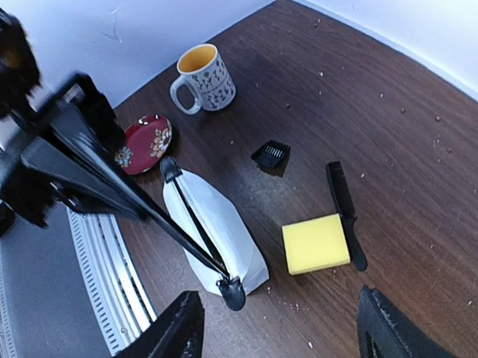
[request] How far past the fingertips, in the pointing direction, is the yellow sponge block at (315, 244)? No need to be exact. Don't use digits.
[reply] Two hundred thirty-nine millimetres.
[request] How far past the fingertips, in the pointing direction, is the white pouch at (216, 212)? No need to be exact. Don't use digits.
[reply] Two hundred fifty-three millimetres.
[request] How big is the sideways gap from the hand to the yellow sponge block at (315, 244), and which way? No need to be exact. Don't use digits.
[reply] Right fifty-four millimetres.
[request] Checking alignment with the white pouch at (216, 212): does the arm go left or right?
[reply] Left.
